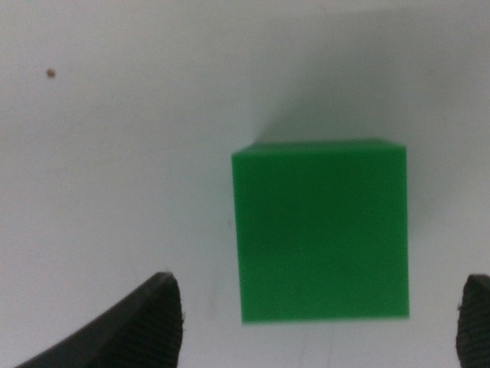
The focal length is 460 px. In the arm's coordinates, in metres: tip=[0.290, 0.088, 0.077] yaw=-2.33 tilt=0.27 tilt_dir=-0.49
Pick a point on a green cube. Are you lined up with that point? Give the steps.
Green cube: at (320, 234)
Where the gripper would land: (322, 281)
Gap right in the image ≈ -0.001 m
Gap up in the image ≈ 0.014 m
Image right, in the arm's axes = (cos(yaw), sin(yaw)) = (cos(-2.33), sin(-2.33)) = (-0.688, -0.725)
Image up, in the arm's axes = (-sin(yaw), cos(yaw)) = (0.725, -0.688)
Move = gap right * image right + gap up * image up = -0.001 * (-0.688, -0.725) + 0.014 * (0.725, -0.688) = (0.011, -0.009) m
New position = tip + move = (0.290, 0.088) + (0.011, -0.009) = (0.301, 0.079) m
Length of the move = sqrt(0.011^2 + (-0.009)^2) = 0.014 m
Lined up (within 0.02 m)? 0.014 < 0.02, so yes
